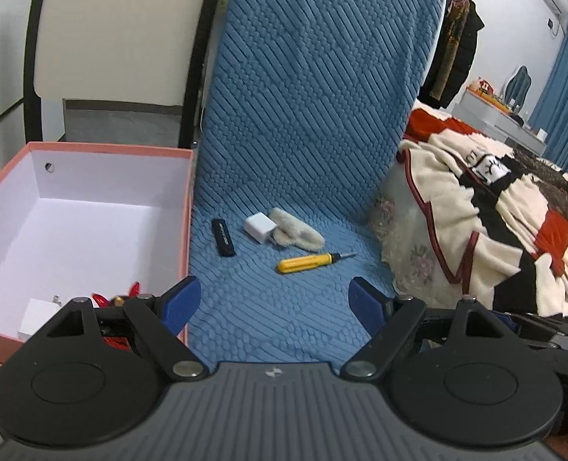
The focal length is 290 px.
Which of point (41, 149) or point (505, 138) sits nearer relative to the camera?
point (41, 149)

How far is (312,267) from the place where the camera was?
479 mm

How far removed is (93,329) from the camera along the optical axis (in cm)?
7.1

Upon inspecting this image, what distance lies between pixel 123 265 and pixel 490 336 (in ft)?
1.407

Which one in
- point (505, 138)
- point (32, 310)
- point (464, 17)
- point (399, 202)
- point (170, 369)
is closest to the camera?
point (170, 369)

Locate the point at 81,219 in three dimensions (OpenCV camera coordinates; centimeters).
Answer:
(-34.1, -1.5, 41.0)

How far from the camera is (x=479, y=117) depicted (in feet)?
6.039

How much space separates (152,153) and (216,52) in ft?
0.606

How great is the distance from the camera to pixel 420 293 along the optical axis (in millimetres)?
444

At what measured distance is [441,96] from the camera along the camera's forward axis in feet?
4.653

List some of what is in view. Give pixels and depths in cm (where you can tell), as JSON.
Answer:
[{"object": "patterned blanket", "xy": [491, 210], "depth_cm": 41.4}, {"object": "pink box", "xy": [185, 187]}, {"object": "yellow screwdriver", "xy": [307, 262], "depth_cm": 47.1}, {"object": "blue quilted seat", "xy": [276, 304], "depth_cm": 41.0}, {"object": "white charger cube", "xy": [260, 227], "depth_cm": 48.7}]

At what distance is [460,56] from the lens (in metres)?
1.248

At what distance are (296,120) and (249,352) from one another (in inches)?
14.10

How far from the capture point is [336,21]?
36.7 centimetres

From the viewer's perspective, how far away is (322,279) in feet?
1.545

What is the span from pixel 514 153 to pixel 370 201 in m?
0.770

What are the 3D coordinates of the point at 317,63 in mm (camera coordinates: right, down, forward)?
(54, -261, 407)

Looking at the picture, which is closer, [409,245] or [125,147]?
[125,147]
